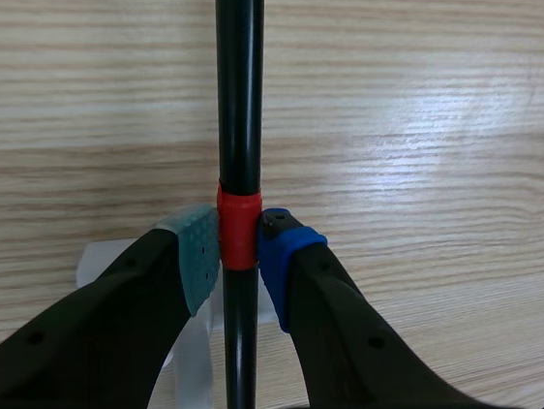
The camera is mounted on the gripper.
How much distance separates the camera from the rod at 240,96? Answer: about 9.6 cm
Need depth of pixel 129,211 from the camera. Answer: about 14.3 cm
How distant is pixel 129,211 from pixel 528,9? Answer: about 18.6 cm
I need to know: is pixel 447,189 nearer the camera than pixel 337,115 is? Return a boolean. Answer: false
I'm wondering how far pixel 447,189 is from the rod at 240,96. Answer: about 12.8 cm
